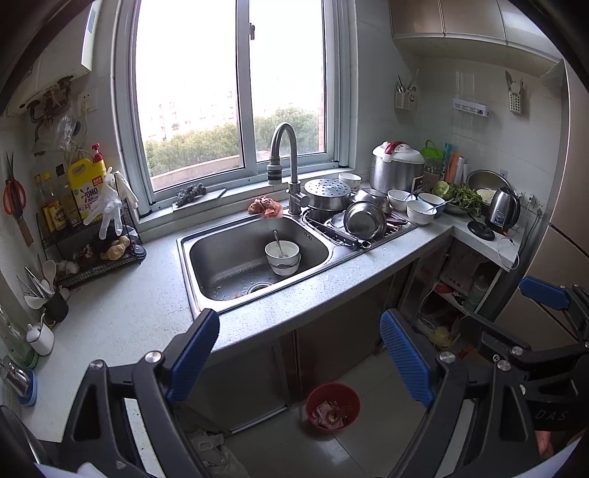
what is distance of the surface at [261, 161] to the camera
approximately 96cm
Which is closer to where the photo was taken from, the surface at [406, 346] or the surface at [366, 164]?
the surface at [406, 346]
Answer this for the image: the surface at [124, 256] closer to the camera than the surface at [344, 183]? True or false?
true
I need to know: is the surface at [281, 277] nearer the camera than the surface at [313, 105] is? True or false?
true
